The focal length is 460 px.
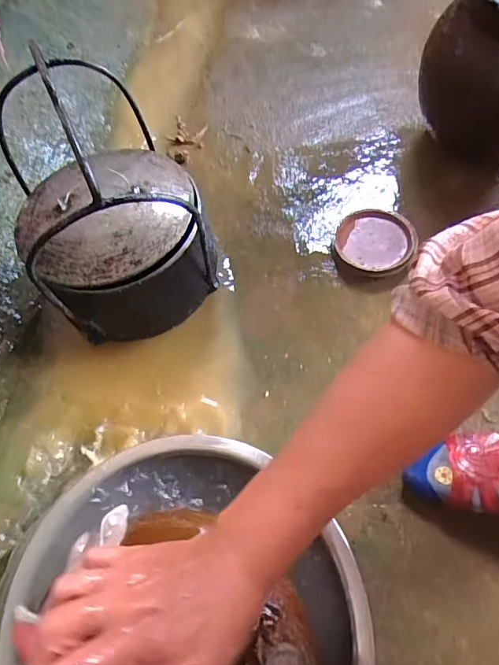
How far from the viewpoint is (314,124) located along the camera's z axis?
2.834 ft

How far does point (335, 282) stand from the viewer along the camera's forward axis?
0.70 metres

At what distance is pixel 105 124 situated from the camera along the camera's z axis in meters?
0.94

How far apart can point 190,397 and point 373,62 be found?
0.78 metres

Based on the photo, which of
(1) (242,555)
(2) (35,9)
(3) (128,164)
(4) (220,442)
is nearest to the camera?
(1) (242,555)

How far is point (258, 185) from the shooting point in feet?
2.71

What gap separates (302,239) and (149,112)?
51.7 cm

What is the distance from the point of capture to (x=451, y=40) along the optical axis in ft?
2.06

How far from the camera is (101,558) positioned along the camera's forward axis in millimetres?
327

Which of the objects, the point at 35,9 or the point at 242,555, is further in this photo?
the point at 35,9

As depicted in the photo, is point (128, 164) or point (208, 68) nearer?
point (128, 164)

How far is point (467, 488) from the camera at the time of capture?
1.699 feet

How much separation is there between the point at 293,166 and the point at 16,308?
52.7 cm

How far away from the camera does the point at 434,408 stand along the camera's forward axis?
296mm

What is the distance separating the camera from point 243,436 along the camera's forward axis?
623 mm

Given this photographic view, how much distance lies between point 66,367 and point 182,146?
1.607ft

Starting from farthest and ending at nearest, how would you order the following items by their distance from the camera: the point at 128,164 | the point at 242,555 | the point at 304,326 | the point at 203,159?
1. the point at 203,159
2. the point at 304,326
3. the point at 128,164
4. the point at 242,555

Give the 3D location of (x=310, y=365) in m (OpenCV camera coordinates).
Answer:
(0.086, 0.046, 0.650)

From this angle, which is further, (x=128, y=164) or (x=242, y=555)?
(x=128, y=164)

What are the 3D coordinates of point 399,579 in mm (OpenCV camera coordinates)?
(162, 268, 516)

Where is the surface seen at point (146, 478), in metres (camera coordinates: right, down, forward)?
(-0.115, 0.161, 0.511)

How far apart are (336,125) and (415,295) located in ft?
2.26

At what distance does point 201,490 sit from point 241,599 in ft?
0.73
